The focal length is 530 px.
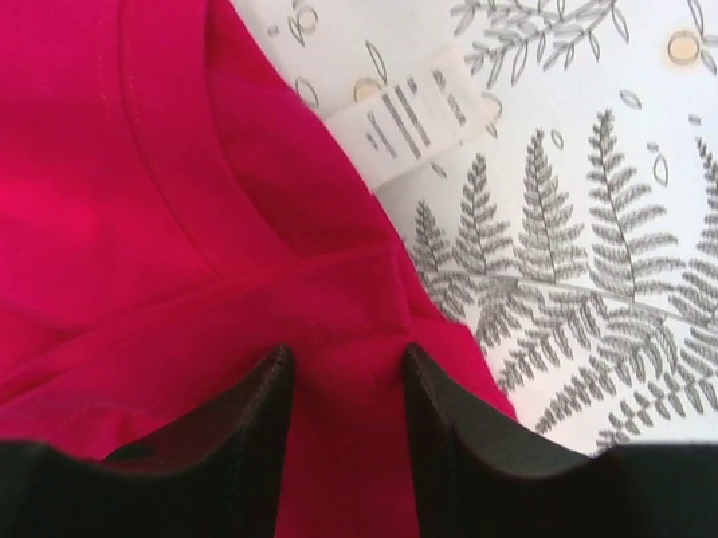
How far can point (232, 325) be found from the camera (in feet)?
0.477

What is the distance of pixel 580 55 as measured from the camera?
0.488 ft

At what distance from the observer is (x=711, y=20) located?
14.7 centimetres

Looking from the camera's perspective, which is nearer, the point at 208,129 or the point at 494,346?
the point at 208,129

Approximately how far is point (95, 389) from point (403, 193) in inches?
4.06

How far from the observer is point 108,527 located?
0.044 m

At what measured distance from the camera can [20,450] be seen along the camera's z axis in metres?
0.034

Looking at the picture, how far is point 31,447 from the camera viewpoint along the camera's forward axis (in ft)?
0.113

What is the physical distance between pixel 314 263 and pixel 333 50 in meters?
0.060

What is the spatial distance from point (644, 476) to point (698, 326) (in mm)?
154

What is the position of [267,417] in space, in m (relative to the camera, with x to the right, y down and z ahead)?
(-0.018, 0.029, 0.101)

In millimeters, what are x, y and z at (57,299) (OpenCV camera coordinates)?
(-85, 9, 145)

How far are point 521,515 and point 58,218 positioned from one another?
14.1cm

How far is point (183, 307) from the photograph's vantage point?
0.145m

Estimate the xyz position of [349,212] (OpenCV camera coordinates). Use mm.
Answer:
(-3, -15, 145)

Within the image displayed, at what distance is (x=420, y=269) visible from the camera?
0.520ft

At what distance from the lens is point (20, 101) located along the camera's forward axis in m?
0.138

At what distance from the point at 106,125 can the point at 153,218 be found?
0.027 meters

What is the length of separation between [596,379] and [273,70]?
13.3 cm

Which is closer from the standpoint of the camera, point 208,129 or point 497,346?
point 208,129
